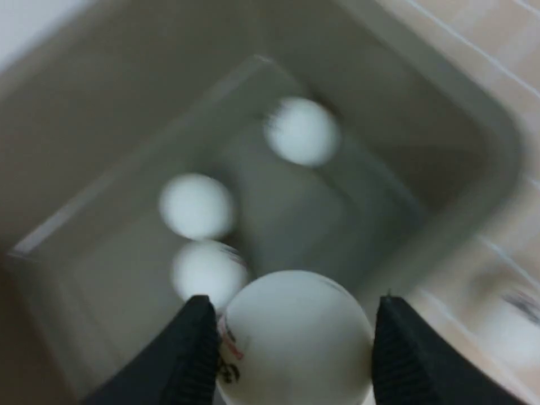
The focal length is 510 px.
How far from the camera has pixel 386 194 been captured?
32.3 cm

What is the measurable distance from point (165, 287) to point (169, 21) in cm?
16.2

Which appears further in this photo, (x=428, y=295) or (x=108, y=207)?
(x=108, y=207)

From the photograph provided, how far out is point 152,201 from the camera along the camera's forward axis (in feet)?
1.147

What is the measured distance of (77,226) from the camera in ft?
1.152

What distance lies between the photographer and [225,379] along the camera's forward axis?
10.5cm

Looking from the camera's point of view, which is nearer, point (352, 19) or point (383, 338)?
point (383, 338)

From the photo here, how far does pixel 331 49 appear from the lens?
1.051ft

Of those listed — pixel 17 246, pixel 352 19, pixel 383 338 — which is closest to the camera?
pixel 383 338

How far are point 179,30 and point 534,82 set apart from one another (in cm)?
23.0

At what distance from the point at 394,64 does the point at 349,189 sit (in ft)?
0.282

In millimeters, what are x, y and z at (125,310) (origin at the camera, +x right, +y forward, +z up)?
(-91, 325, -69)

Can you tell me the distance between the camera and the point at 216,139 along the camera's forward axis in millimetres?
358

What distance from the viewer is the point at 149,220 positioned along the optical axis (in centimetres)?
34.5

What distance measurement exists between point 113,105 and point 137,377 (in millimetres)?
258

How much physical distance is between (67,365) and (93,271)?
2.36 inches

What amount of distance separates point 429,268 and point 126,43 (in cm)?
20.6

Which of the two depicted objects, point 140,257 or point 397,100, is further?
point 140,257

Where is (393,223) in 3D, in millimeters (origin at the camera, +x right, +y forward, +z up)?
(77, 315, -13)

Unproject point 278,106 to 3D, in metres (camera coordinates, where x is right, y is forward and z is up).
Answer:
(0.006, 0.358, 0.068)

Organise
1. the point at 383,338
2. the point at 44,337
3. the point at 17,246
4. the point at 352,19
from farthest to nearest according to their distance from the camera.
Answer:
the point at 17,246 > the point at 44,337 > the point at 352,19 > the point at 383,338

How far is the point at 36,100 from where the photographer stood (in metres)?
0.282

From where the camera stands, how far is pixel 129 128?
33.1cm
